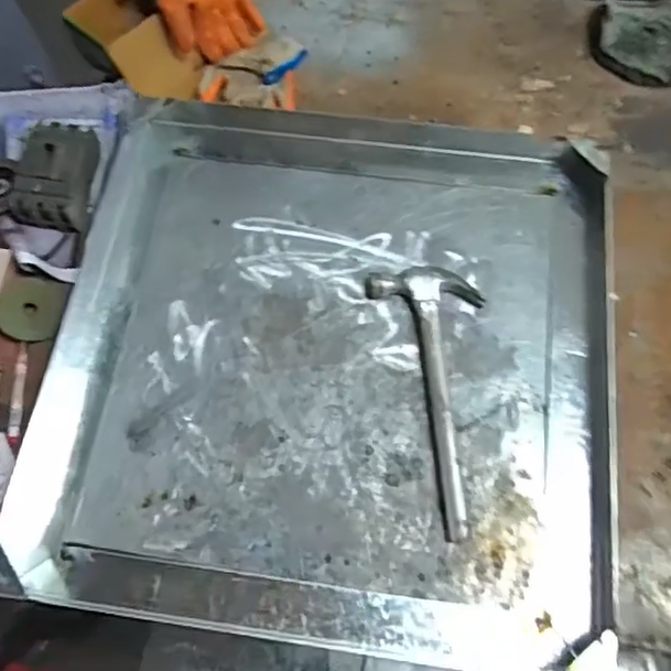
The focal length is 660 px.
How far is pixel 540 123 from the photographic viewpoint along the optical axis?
36.53 inches

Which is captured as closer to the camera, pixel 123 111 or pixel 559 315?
pixel 559 315

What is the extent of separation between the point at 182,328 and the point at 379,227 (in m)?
0.279

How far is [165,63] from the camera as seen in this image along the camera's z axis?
0.926 metres

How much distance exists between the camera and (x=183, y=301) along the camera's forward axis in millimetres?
808

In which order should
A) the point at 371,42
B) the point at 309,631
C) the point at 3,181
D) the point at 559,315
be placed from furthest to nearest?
1. the point at 371,42
2. the point at 3,181
3. the point at 559,315
4. the point at 309,631

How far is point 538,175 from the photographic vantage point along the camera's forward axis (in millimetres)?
837

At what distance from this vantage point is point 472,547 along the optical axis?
696 mm

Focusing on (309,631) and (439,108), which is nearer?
(309,631)

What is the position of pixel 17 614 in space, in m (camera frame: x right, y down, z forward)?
(-0.561, 0.490, 1.179)

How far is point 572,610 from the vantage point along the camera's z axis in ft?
2.273

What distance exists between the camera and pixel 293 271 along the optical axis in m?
0.812

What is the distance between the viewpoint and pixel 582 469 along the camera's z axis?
73.4cm

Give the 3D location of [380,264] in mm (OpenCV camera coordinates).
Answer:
(56, -88, 814)

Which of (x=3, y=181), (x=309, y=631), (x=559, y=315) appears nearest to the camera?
(x=309, y=631)

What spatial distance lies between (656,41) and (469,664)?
1120mm

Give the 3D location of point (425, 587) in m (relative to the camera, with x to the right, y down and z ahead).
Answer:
(0.093, 0.258, 0.685)

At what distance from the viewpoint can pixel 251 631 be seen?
0.679 meters

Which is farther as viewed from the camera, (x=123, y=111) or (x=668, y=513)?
(x=123, y=111)

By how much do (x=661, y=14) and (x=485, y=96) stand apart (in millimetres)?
285

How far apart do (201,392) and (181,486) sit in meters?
0.106

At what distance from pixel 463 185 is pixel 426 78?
0.783 ft

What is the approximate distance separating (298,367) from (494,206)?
0.320 metres
